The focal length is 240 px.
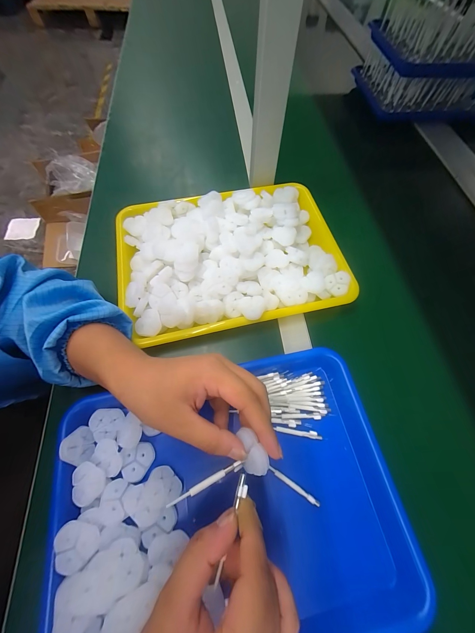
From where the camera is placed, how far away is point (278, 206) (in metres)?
0.37

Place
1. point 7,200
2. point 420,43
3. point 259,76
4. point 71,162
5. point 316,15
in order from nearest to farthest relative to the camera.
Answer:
point 259,76 → point 420,43 → point 71,162 → point 7,200 → point 316,15

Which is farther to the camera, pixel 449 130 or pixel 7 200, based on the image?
pixel 7 200

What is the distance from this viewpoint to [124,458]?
0.883ft

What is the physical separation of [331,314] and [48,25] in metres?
2.62

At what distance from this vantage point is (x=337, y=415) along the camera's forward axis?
0.30 meters

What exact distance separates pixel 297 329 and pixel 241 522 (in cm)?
23.0

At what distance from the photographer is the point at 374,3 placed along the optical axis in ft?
4.25

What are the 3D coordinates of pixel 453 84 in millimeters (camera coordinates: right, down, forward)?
(503, -543, 523)

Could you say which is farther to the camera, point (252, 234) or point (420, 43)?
point (420, 43)

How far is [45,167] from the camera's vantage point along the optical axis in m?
0.72

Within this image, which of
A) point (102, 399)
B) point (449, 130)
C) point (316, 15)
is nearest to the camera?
point (102, 399)

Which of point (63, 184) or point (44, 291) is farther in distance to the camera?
point (63, 184)

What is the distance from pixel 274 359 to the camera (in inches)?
11.83

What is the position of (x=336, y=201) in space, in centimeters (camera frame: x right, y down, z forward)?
(34.8, -40.7, 81.3)

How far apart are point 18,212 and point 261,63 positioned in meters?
1.42

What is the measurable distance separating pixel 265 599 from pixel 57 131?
1977 millimetres

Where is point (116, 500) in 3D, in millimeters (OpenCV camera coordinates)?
(-117, 179, 248)

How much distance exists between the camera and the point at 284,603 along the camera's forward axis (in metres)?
0.18

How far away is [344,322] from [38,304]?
1268 millimetres

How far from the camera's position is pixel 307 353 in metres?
0.31

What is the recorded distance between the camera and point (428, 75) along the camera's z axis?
0.50 metres

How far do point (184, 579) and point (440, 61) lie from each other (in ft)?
3.00
